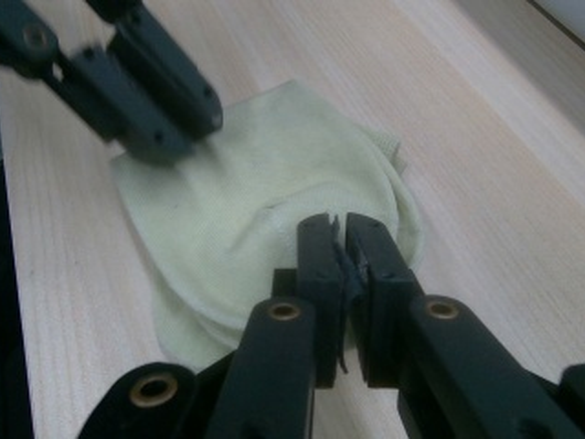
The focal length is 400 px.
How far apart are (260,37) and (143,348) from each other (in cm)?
14.6

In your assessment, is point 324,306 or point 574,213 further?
point 574,213

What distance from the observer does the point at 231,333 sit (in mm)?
100

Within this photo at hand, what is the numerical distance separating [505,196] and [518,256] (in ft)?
0.077

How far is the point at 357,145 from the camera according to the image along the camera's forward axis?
128mm

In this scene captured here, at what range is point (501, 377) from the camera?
0.053 metres

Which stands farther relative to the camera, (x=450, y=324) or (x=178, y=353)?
(x=178, y=353)

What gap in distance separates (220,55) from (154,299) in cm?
11.6

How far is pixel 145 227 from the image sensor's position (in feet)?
0.393

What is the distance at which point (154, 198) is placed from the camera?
0.128 metres

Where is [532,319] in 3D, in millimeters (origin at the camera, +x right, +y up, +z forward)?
(76, -31, 123)

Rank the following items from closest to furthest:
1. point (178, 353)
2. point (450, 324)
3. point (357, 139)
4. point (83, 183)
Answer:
point (450, 324)
point (178, 353)
point (357, 139)
point (83, 183)

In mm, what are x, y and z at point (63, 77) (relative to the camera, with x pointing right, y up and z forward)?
(-62, 38, 108)

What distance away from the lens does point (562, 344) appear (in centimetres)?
11.9

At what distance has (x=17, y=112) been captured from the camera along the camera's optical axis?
0.178 meters

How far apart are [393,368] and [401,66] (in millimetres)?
141

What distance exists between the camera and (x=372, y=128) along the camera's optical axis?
158 mm
